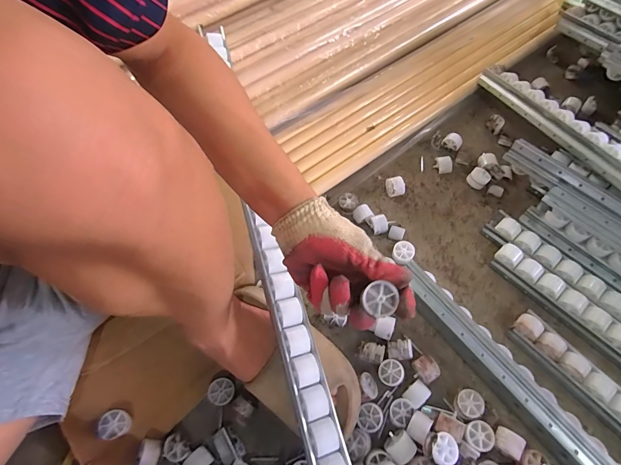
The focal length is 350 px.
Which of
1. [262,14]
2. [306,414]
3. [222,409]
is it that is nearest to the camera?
[306,414]

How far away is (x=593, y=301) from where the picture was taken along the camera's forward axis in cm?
48.9

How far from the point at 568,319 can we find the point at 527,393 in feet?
0.468

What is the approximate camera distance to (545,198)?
0.542 metres

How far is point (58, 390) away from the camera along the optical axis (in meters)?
0.453

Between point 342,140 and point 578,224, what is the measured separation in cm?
43.6

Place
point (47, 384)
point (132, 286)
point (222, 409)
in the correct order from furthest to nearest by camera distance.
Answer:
1. point (222, 409)
2. point (47, 384)
3. point (132, 286)

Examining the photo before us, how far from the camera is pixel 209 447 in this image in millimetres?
479

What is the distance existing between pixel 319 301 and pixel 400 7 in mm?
769

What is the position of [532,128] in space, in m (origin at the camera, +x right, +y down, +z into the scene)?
(0.429, -0.200, 0.646)

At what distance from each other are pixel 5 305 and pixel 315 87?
610 millimetres

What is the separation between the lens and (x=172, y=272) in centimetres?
24.1

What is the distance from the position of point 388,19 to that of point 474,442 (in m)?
0.844

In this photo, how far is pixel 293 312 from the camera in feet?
1.451

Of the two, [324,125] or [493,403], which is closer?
[493,403]

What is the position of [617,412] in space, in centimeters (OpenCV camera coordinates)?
(39.2, 22.9, 42.1)

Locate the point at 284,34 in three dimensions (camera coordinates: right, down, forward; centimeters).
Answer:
(-5.1, -40.9, 72.9)

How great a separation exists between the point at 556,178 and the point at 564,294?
0.192 metres

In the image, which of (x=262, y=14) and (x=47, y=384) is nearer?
(x=47, y=384)

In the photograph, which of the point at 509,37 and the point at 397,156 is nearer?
the point at 397,156

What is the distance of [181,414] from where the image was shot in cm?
49.8

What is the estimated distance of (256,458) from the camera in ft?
1.540

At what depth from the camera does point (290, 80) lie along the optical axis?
73.3 cm
